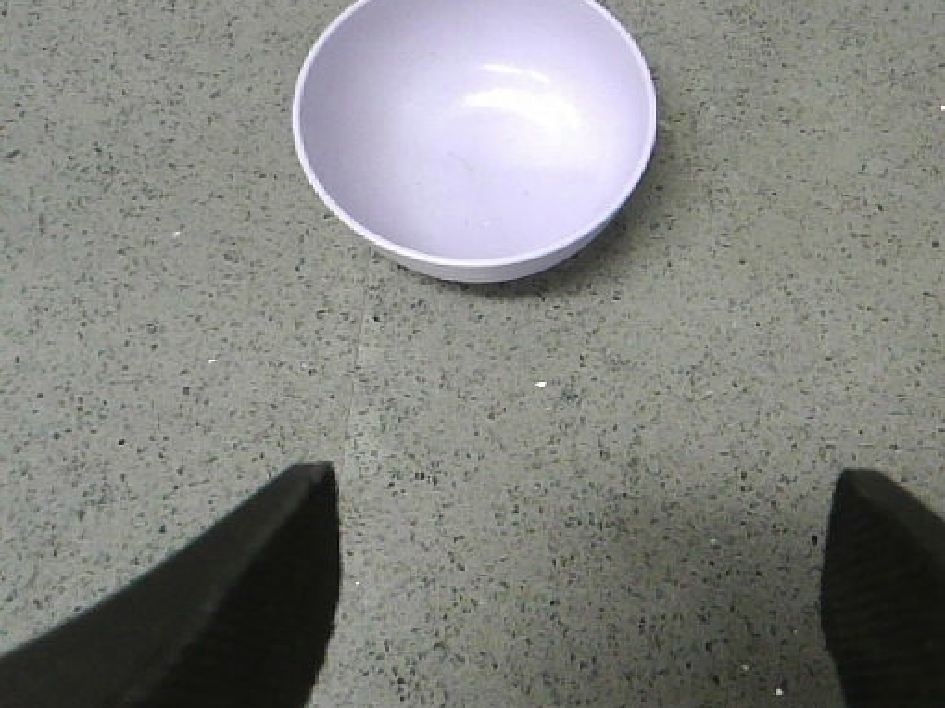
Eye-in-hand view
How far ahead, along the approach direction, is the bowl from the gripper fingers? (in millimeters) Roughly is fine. 296
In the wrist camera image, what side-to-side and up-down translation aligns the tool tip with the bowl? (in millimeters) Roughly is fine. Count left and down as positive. [+45, -11]
